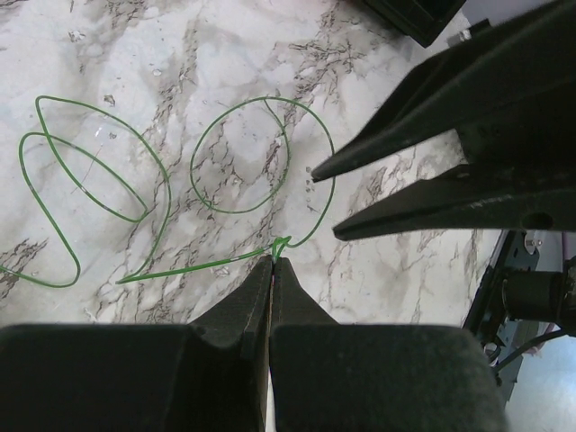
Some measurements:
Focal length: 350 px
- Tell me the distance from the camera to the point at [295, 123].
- Approx. 32.1 cm.
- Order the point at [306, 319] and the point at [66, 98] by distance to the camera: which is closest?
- The point at [306, 319].
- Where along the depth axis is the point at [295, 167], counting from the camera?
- Approx. 31.6 cm.
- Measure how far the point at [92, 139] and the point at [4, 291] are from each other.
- Approx. 10.5 cm.
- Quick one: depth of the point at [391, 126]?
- Approx. 13.8 cm.
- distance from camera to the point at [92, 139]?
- Approx. 23.4 cm.
